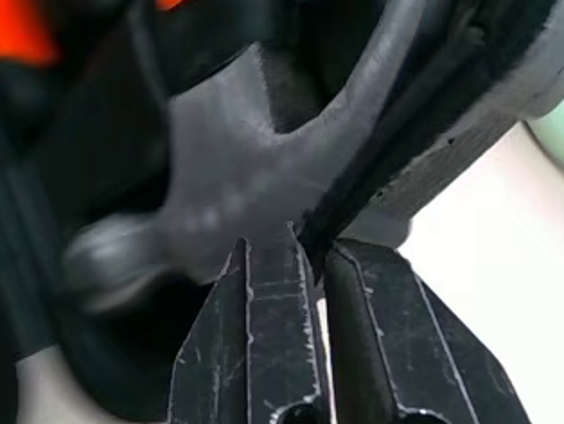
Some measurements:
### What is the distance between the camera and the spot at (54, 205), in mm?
179

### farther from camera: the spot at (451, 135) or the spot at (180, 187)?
spot at (180, 187)

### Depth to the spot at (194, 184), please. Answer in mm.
134

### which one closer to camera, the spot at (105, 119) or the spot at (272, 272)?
spot at (272, 272)

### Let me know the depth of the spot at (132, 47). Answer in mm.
144

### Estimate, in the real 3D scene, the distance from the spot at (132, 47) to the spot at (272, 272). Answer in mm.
76

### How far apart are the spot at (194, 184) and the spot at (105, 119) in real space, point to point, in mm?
37

